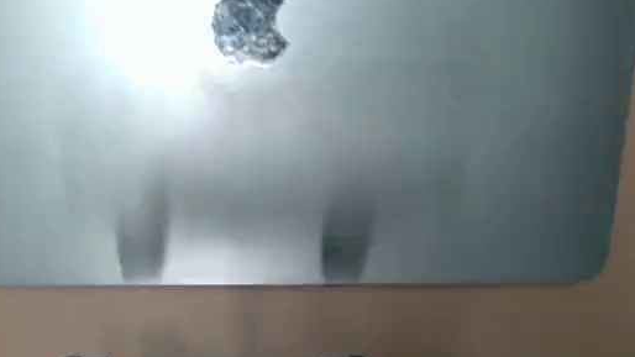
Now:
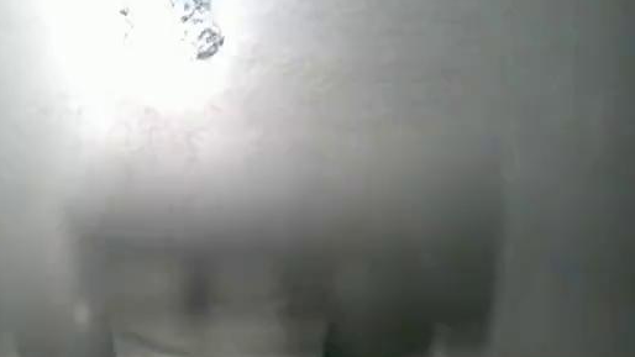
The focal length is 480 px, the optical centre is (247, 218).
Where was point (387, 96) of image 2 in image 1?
[402, 46]
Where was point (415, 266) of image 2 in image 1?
[416, 174]
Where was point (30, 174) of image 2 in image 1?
[136, 97]
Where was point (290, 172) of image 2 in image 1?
[328, 101]
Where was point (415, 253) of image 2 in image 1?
[417, 165]
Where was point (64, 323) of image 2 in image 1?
[155, 210]
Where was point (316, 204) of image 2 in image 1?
[346, 125]
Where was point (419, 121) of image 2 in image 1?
[424, 65]
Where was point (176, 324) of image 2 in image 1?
[238, 213]
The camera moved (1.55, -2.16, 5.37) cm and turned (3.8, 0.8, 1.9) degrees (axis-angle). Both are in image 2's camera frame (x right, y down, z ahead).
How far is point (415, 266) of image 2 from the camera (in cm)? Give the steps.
In image 1: (416, 174)
Lens distortion: small
Without the rotation = (416, 174) rotated by (-3.8, -0.8, -1.9) degrees = (407, 201)
Disparity in y = 201 - 266 = -65 px
Pixels from centre = 201 - 218 = -17 px
Depth = (focal length · move down - pixels from centre · move ahead) / disparity = (480 · (-2.16) - (-17) · 5.37) / (-65) = (-1036.8 - (-91.29)) / (-65) = -945.51 / (-65) = 14.5 cm
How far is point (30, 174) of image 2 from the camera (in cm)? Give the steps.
In image 1: (136, 97)
Lens distortion: small
Without the rotation = (136, 97) rotated by (-3.8, -0.8, -1.9) degrees = (127, 134)
Disparity in x = 127 - 30 = 97 px
Pixels from centre = 127 - 247 = -120 px
Depth = (focal length · move right - pixels from centre · move ahead) / disparity = (480 · 1.55 - (-120) · 5.37) / 97 = (744 - (-644.4)) / 97 = 1388.4 / 97 = 14.3 cm
